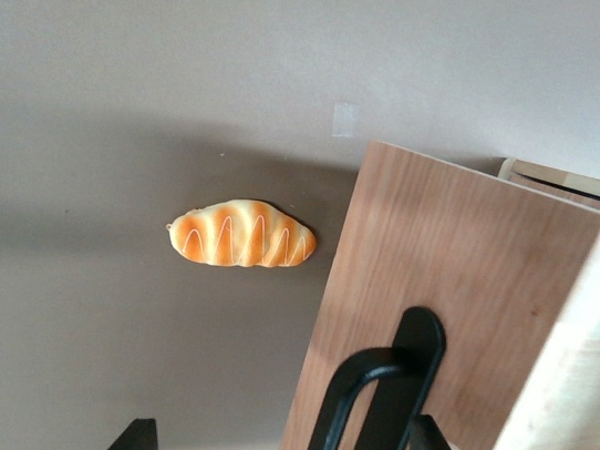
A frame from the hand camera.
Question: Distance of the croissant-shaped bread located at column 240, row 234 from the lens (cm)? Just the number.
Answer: 37.7

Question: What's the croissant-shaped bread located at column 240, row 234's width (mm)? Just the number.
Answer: 60

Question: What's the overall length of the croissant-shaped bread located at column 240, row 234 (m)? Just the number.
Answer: 0.135

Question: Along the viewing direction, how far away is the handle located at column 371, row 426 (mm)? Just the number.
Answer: 193

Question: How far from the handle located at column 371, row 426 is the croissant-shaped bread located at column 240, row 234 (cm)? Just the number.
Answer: 22.8

